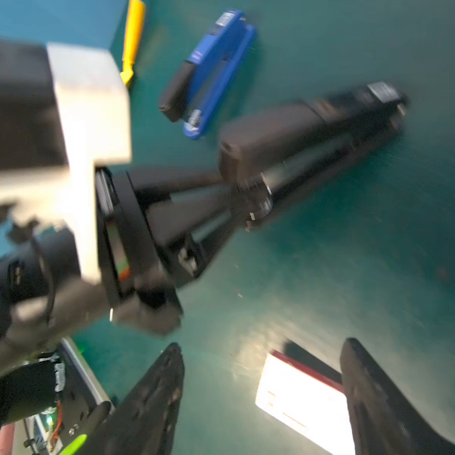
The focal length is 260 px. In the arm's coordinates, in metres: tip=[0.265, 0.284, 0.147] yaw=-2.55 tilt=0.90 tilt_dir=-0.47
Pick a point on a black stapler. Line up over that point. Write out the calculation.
Black stapler: at (304, 130)
Where the gripper would land: (341, 319)
Offset right in the image ≈ 0.011 m (measured parallel to the ground, though from here the point appears left of the landing spot)
Offset up in the image ≈ 0.106 m
Image right, in the arm's axes = (cos(yaw), sin(yaw)) = (cos(-2.55), sin(-2.55)) = (-0.830, -0.558)
Image up, in the arm's axes = (-sin(yaw), cos(yaw)) = (0.558, -0.830)
Move = offset right · image right + offset up · image up = 0.011 · (-0.830, -0.558) + 0.106 · (0.558, -0.830) = (0.050, -0.094) m
New position = tip + move = (0.265, 0.284) + (0.050, -0.094) = (0.315, 0.190) m
Length of the move = √(0.050² + (-0.094)²) = 0.106 m
Lined up before moving (within 0.02 m)? 0.106 ≥ 0.02, so no
